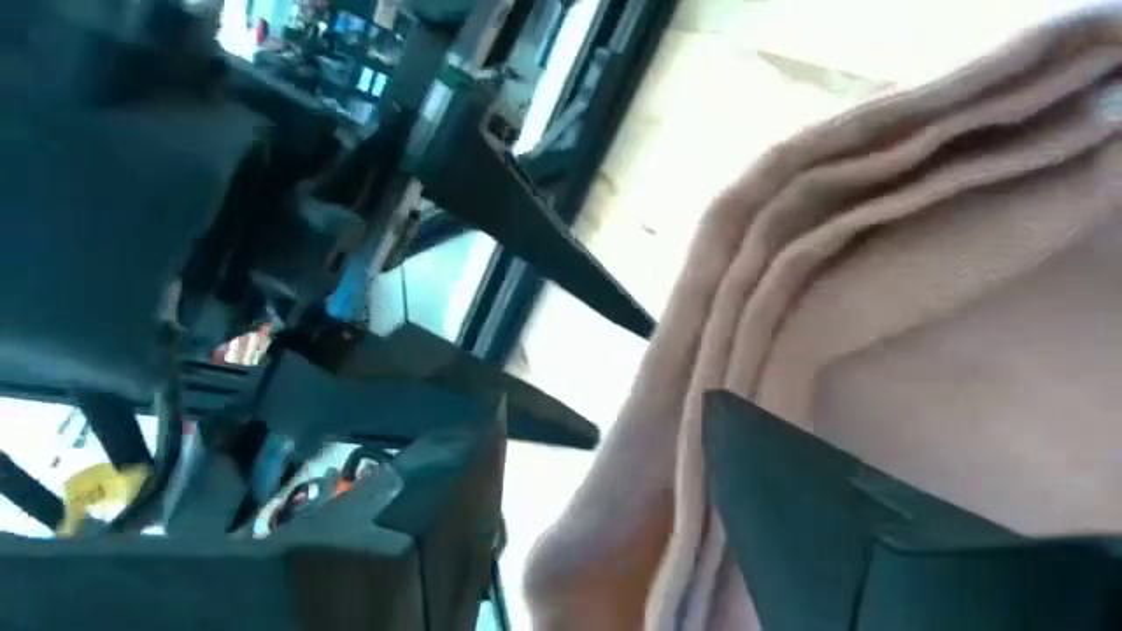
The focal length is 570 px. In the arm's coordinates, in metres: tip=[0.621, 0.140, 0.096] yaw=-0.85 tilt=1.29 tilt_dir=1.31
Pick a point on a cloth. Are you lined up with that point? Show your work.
Cloth: at (898, 297)
Spot straight below the gripper: (923, 475)
Gap right in the picture ~ 0.016 m (as if seen from straight overhead; perspective puts the point's pixel left of the landing spot)
Gap up in the picture ~ 0.041 m
Picture right, in the arm's axes = (cos(yaw), sin(yaw)) = (cos(-0.85), sin(-0.85)) = (0.660, -0.751)
Picture up, in the arm's axes = (-sin(yaw), cos(yaw)) = (0.751, 0.660)
Move = gap right * picture right + gap up * picture up = 0.016 * (0.660, -0.751) + 0.041 * (0.751, 0.660) = (0.041, 0.015) m
Goal = tip + move = (0.621, 0.140) + (0.041, 0.015) = (0.662, 0.155) m
Distance to move = sqrt(0.041**2 + 0.015**2) = 0.044 m
Lined up (within 0.02 m)? 0.044 >= 0.02, so no
